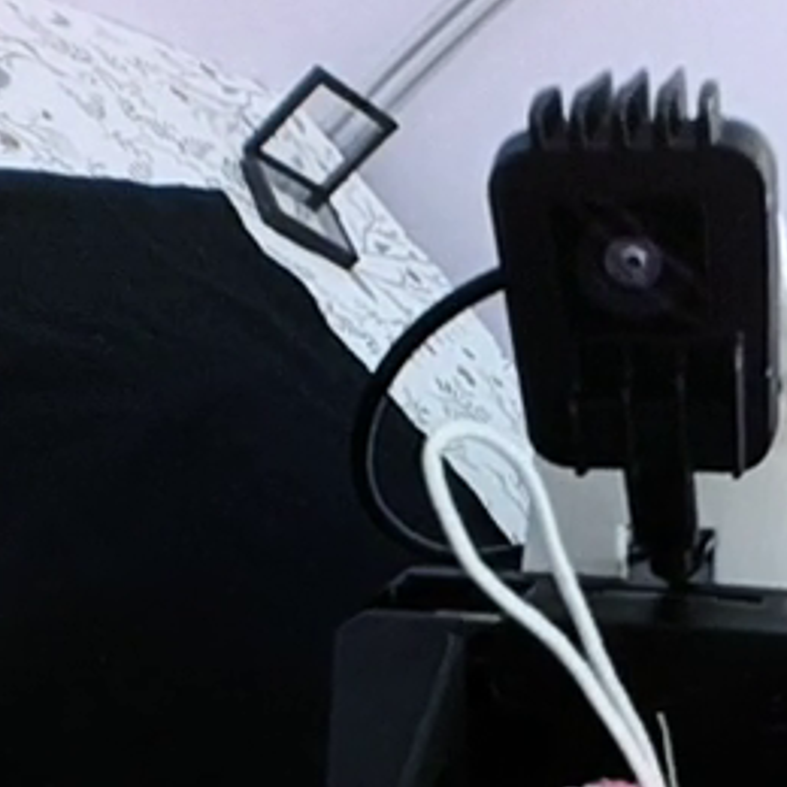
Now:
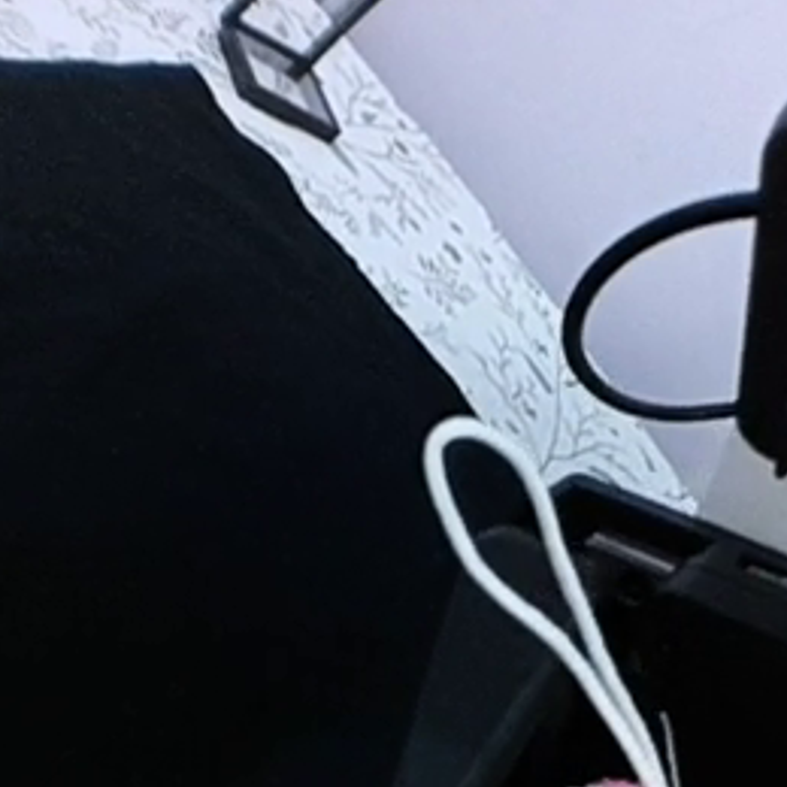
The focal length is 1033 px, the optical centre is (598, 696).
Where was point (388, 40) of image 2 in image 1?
[397, 178]
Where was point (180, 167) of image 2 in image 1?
[214, 284]
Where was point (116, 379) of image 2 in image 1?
[166, 473]
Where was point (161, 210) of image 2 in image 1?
[200, 322]
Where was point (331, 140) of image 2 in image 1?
[350, 267]
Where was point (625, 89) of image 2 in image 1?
hidden
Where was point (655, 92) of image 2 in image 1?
hidden
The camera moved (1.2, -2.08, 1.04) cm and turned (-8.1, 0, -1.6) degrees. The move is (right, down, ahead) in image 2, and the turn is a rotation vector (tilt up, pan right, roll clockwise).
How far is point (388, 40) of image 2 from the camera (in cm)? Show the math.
Match in image 1: (397, 178)
Lens distortion: too large to triangulate
Depth by eye ≈ 69.3 cm
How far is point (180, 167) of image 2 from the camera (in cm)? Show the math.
Match in image 1: (214, 284)
Lens distortion: too large to triangulate
Depth by eye ≈ 36.4 cm
